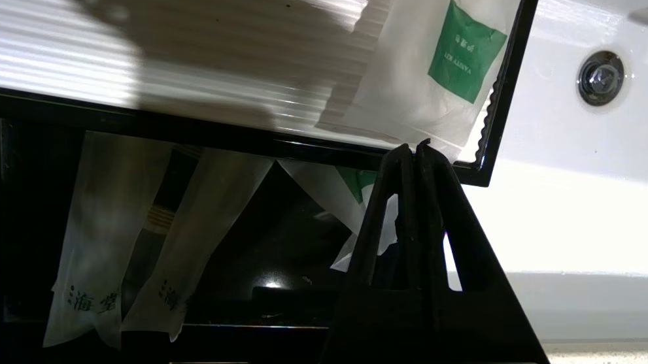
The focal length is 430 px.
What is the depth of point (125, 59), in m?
0.153
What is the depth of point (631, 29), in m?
0.411
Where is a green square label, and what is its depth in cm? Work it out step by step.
Location: (469, 43)
Edge pixels: (443, 87), (477, 21)
Size in the image = √((477 − 443)² + (87 − 21)²) = 74 px
Physical size ≈ 3.0 cm
Distance from the camera = focal length × physical size ÷ size in the image = 430 × 3.0 ÷ 74 = 17.4 cm
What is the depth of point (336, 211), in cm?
19.9
